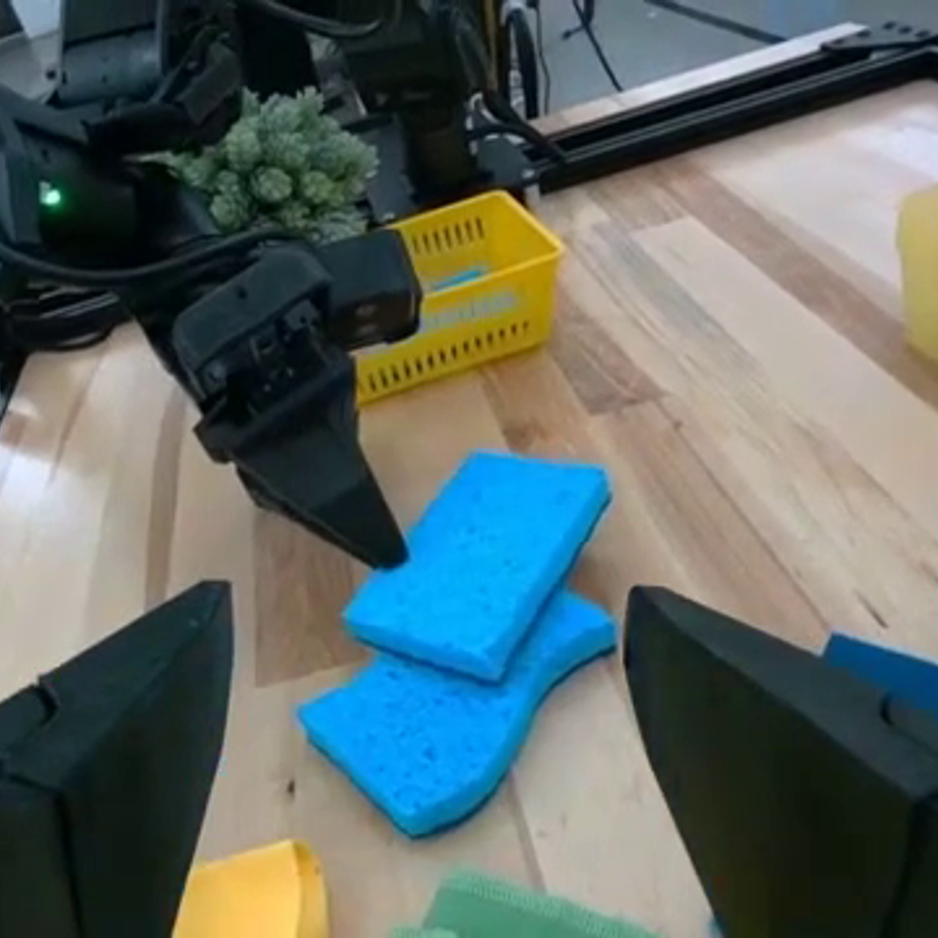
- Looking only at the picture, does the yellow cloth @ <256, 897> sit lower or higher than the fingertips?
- Lower
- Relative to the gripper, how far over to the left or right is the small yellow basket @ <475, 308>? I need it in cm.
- Right by 5.4 cm
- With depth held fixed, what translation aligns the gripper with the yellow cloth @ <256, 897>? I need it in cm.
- Left by 4.1 cm, then down by 15.6 cm
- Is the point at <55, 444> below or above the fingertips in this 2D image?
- Above
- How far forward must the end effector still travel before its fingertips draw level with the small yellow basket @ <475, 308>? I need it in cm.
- 36.4 cm
